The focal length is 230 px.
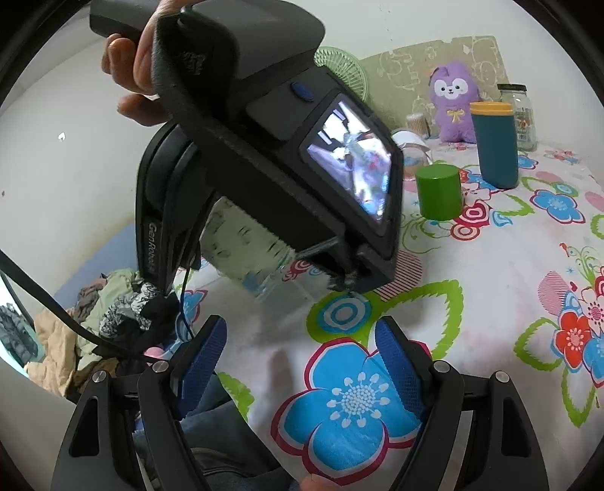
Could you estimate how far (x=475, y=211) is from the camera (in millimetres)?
191

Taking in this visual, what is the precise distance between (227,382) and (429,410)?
0.444 feet

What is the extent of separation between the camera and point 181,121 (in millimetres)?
51

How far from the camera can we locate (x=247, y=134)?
5.6 centimetres

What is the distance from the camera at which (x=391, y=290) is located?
0.527 feet

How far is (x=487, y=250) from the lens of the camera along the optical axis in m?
0.145

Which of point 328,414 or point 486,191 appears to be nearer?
point 328,414

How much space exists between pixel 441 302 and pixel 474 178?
228 millimetres

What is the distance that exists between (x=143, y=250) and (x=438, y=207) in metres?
0.242

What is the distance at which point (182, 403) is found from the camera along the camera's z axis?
2.38 inches

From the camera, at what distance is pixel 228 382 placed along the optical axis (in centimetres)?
14.2

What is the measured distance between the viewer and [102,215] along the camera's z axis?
101.4 centimetres

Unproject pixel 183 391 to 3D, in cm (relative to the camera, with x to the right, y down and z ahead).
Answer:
(-4.0, 4.6, 6.3)

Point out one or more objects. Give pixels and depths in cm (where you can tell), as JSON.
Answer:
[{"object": "green cylinder", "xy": [440, 191], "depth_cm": 18.8}, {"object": "purple plush toy", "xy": [453, 102], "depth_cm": 35.7}, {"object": "flowered cloth", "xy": [472, 321], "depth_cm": 10.9}, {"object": "glass jar", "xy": [523, 113]}, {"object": "cup", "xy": [245, 246]}]

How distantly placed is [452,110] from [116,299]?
1.388 metres

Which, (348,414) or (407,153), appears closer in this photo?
(348,414)

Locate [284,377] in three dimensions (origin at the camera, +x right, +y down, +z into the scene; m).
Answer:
(-0.011, 0.075, 0.133)

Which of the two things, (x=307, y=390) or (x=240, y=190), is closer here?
(x=240, y=190)
